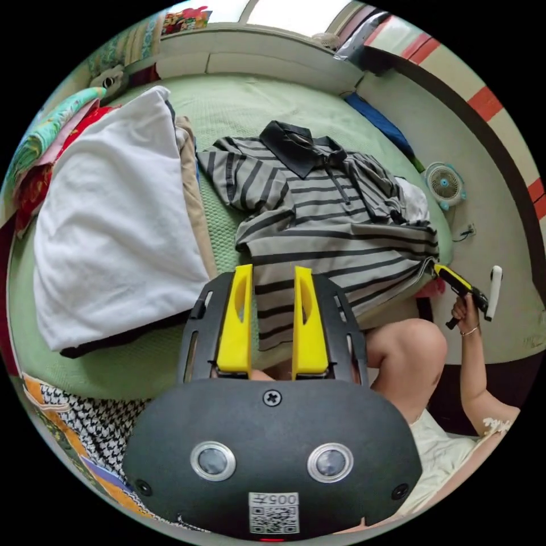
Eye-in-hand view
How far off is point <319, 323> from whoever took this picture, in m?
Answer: About 0.081 m
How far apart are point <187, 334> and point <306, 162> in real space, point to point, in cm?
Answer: About 39.1 cm
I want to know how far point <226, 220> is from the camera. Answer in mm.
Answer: About 242 mm
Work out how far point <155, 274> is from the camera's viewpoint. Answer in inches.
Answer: About 5.2 in
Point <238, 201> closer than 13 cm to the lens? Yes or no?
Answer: No
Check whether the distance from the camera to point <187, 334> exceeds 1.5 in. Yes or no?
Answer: Yes
